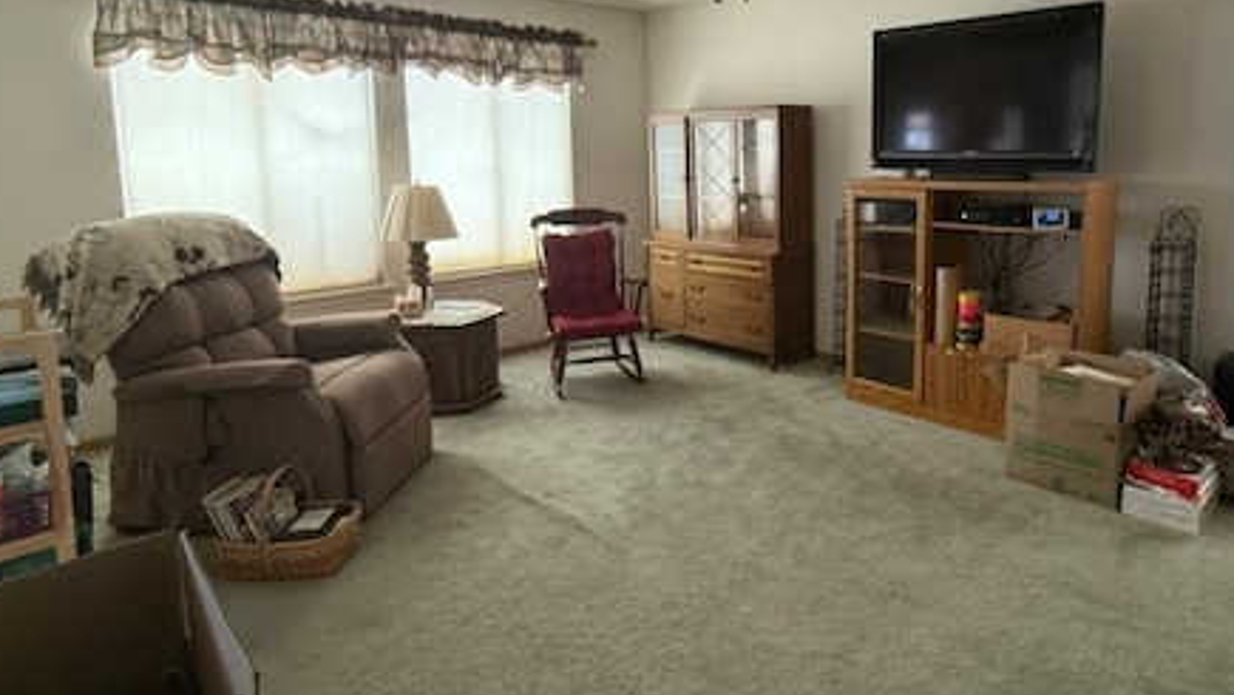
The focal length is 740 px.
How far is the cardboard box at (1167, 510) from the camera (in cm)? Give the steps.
Opposite edges: (1120, 504), (1209, 517)
Real size ≈ 32.7 cm
Apparent size = √((1209 - 1120)² + (517 - 504)²) = 90 px
Depth = focal length × real size / apparent size = 740 × 32.7 / 90 = 268.9 cm
